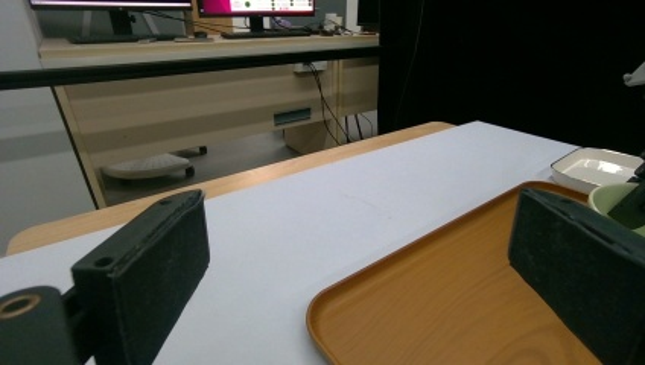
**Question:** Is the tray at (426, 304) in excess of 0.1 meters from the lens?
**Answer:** Yes.

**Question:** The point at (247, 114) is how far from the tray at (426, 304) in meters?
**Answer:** About 1.36 meters.

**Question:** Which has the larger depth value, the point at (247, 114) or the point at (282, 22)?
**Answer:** The point at (282, 22).

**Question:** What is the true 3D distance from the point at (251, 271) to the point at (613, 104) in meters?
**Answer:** About 1.11 meters.

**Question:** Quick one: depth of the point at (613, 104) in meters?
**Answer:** About 0.91 meters.

